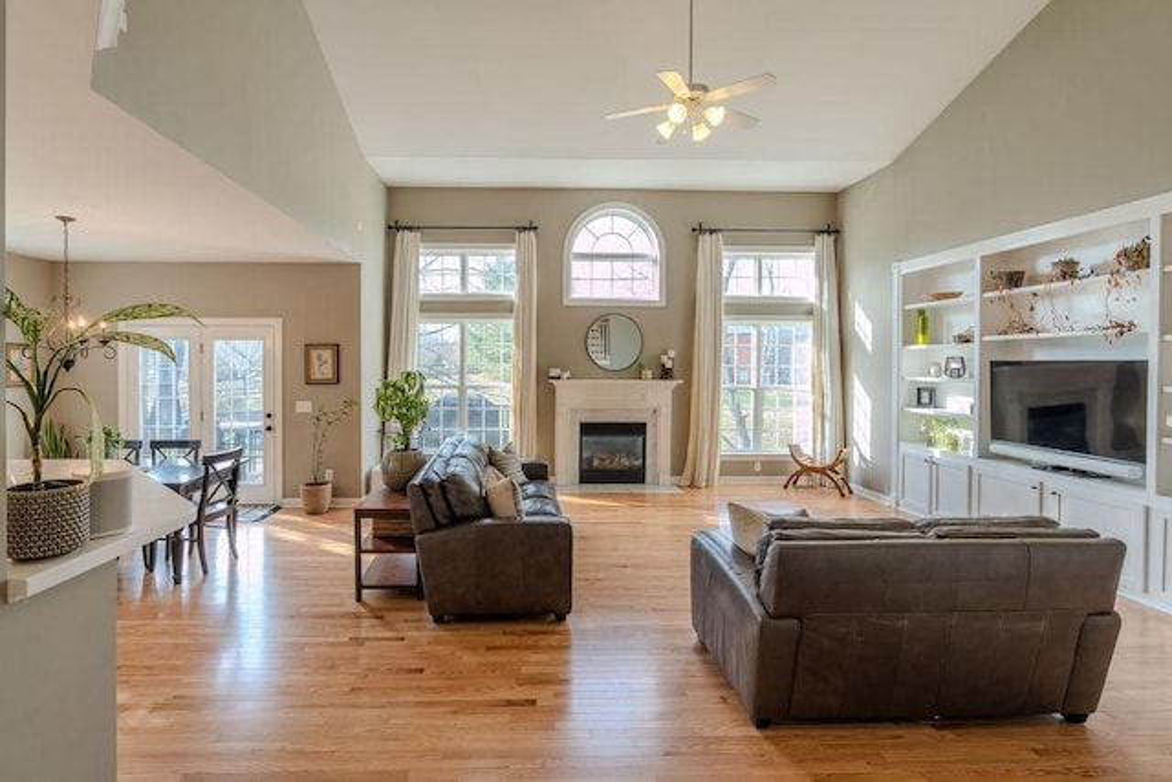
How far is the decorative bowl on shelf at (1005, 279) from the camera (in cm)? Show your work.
Edge pixels: (990, 280), (1024, 280)
True size: about 30.3 cm
Size in the image = 1024 - 990 = 34 px
Focal length: about 620 px
Distance from the camera = focal length * true size / size in the image = 620 * 30.3 / 34 = 552.5 cm
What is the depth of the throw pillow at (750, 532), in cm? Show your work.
Edge pixels: (748, 504), (748, 556)
True size: about 25.3 cm
Size in the image = 556 - 504 = 52 px
Distance from the camera = focal length * true size / size in the image = 620 * 25.3 / 52 = 301.7 cm
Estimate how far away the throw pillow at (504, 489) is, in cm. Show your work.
Edge pixels: (493, 467), (497, 519)
True size: about 31.6 cm
Size in the image = sqrt((497 - 493)^2 + (519 - 467)^2) = 52 px
Distance from the camera = focal length * true size / size in the image = 620 * 31.6 / 52 = 376.8 cm
